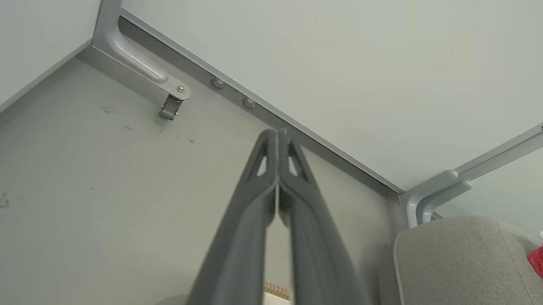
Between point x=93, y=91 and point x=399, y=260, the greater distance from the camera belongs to point x=399, y=260.
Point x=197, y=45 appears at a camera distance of 64.9 cm.
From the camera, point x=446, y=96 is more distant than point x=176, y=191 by 8.9 cm.
